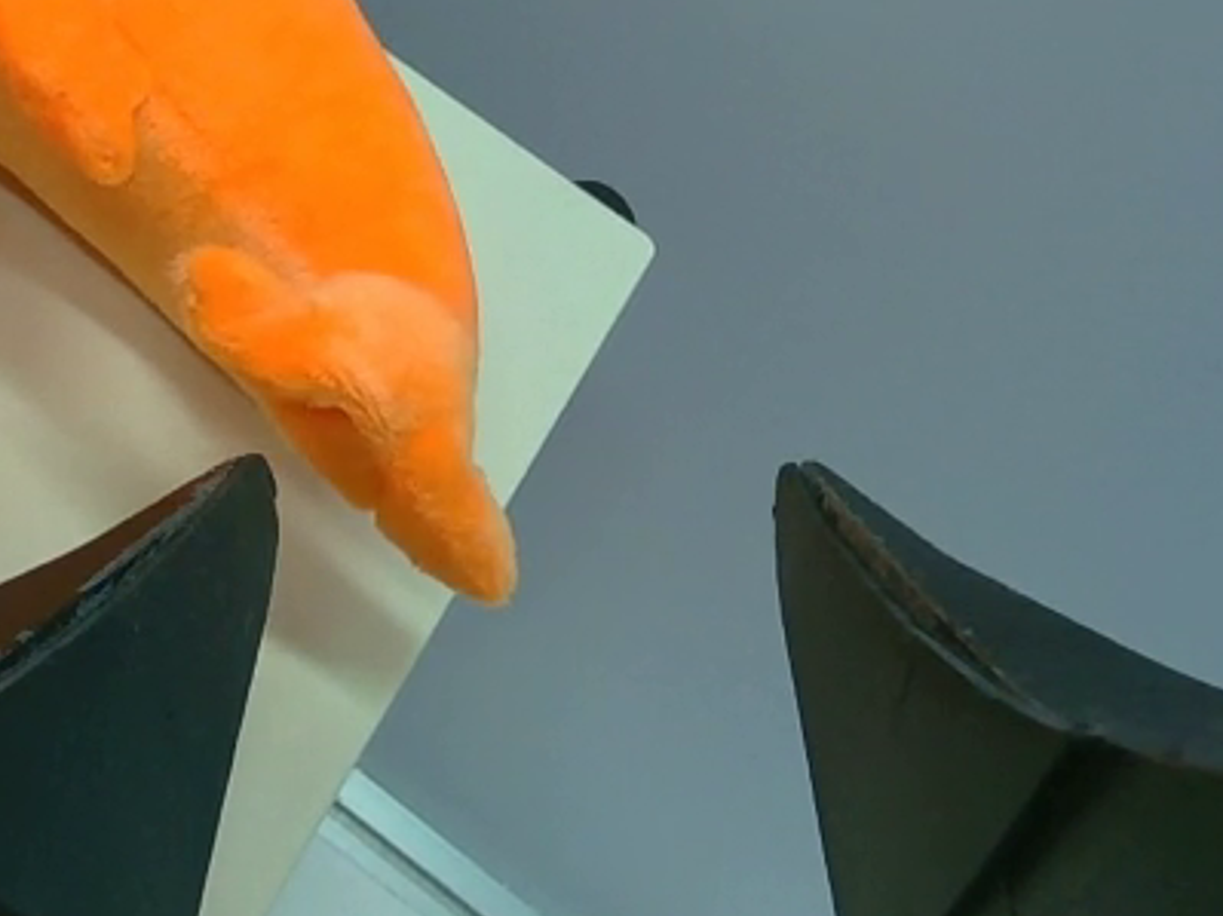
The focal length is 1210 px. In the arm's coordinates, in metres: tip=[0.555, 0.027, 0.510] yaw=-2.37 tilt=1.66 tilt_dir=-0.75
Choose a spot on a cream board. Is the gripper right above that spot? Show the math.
Cream board: pixel (1, 399)
Where the gripper would land: (485, 532)
Error right in the image ≈ -0.062 m
Error up in the image ≈ 0.032 m
Image right, in the arm's axes = (cos(yaw), sin(yaw)) = (cos(-2.37), sin(-2.37)) = (-0.717, -0.697)
Image up, in the arm's axes = (-sin(yaw), cos(yaw)) = (0.697, -0.717)
Move = error right × image right + error up × image up = -0.062 × (-0.717, -0.697) + 0.032 × (0.697, -0.717) = (0.067, 0.020) m
Goal = tip + move = (0.555, 0.027) + (0.067, 0.020) = (0.622, 0.047) m
Distance to move = √(0.067² + 0.020²) = 0.070 m
Lined up (within 0.02 m)? 0.070 ≥ 0.02, so no
